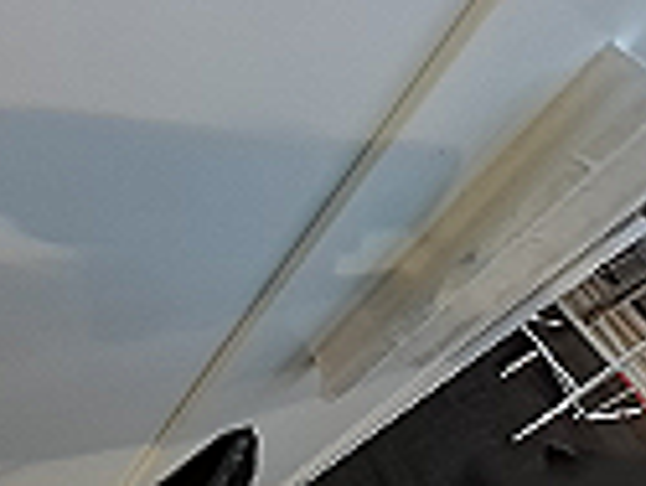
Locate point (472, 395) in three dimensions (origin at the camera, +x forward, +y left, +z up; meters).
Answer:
(1.693, -0.549, -0.560)

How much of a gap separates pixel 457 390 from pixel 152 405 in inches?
62.60

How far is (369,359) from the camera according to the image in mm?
243

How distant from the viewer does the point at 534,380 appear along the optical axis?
196.7 cm

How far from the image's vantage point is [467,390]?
1698 mm

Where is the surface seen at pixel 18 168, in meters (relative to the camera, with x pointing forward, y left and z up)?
(0.109, 0.073, 0.018)

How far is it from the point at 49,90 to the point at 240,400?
266 mm

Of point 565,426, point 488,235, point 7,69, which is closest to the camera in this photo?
point 7,69

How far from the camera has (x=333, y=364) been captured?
0.264 metres

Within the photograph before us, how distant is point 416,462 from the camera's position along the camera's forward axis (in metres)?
1.356

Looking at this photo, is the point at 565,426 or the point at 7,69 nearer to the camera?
the point at 7,69

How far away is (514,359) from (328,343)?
1948 mm

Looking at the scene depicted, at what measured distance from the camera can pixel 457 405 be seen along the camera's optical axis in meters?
1.615

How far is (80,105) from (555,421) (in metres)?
2.084

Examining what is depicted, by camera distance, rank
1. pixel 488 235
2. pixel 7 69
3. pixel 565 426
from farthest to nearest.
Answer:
pixel 565 426 → pixel 488 235 → pixel 7 69

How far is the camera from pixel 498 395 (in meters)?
1.770

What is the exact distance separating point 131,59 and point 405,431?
4.891 ft

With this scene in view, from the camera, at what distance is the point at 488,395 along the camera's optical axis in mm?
1737

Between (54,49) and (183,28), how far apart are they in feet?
0.087

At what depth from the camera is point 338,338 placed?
26.4 cm

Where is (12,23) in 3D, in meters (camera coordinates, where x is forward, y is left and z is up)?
(0.086, 0.058, 0.041)

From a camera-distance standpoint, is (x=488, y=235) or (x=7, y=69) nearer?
(x=7, y=69)
